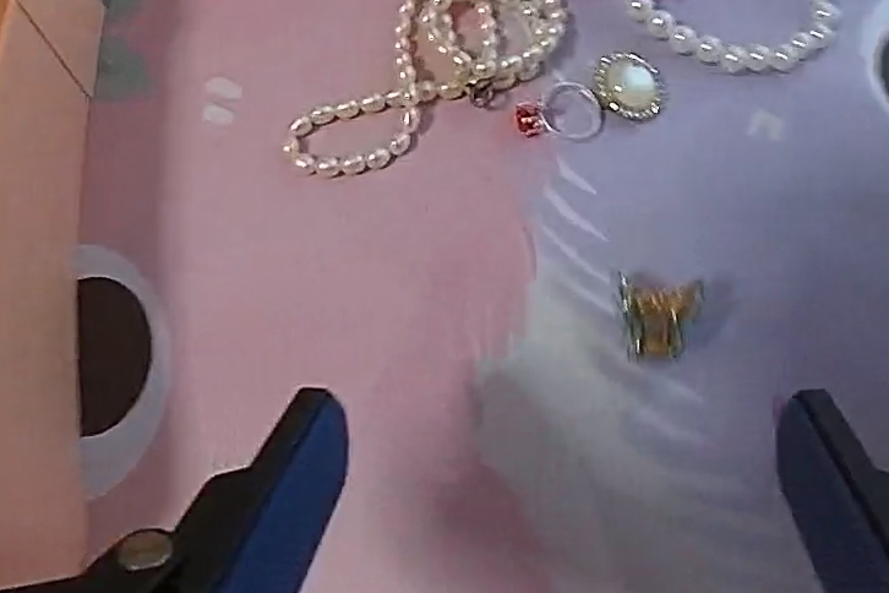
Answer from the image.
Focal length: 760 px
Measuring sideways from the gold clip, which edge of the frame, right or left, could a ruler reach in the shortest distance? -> right
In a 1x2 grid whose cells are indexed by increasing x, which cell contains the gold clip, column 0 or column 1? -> column 1
